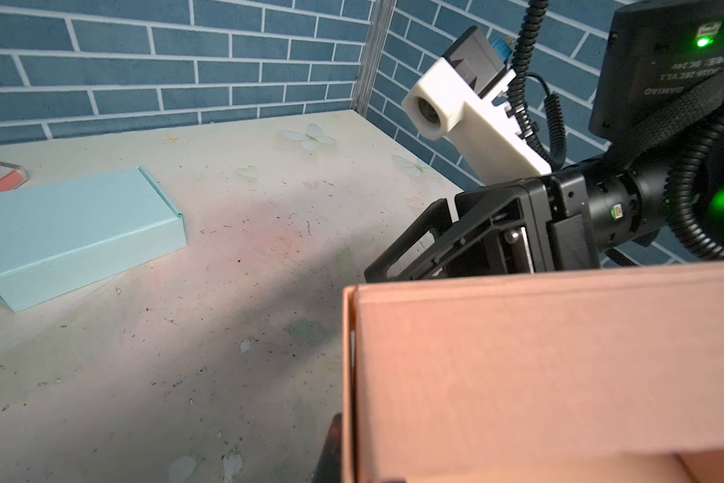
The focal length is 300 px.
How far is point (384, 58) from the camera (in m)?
0.76
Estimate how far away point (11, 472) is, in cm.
19.7
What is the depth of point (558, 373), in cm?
6.2
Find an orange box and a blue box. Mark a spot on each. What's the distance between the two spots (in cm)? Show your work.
Orange box: at (599, 380), depth ≈ 6.2 cm
Blue box: at (50, 237), depth ≈ 27.1 cm
Difference in the image plane ≈ 33.1 cm
Depth difference = 27.1 - 6.2 = 20.9 cm
Distance = √(difference in the image plane² + depth difference²) = √(33.1² + 20.9²) = 39.1 cm
